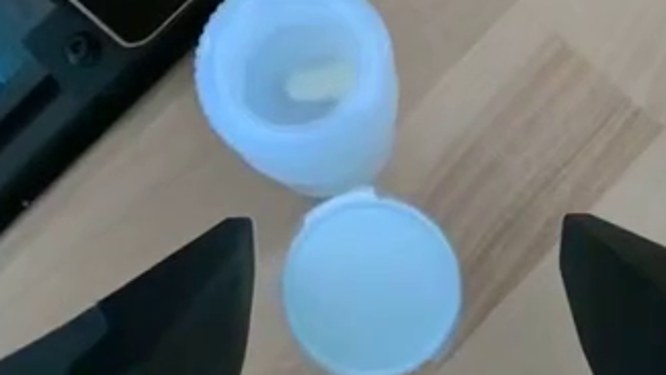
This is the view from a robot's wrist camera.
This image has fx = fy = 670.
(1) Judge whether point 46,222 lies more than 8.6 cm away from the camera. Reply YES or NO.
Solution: YES.
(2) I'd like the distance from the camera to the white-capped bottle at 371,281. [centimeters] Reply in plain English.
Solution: Measured from the camera, the white-capped bottle at 371,281 is 9.8 cm away.
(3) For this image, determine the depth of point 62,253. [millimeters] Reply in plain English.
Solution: Along the camera's viewing axis, point 62,253 is 169 mm out.
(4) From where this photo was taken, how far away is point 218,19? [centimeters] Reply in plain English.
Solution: Point 218,19 is at a depth of 10.4 cm.
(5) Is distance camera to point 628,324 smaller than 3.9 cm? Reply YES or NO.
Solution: NO.
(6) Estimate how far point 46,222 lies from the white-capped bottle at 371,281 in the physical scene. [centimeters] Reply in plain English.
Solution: As the crow flies, the white-capped bottle at 371,281 to point 46,222 is 10.7 cm.
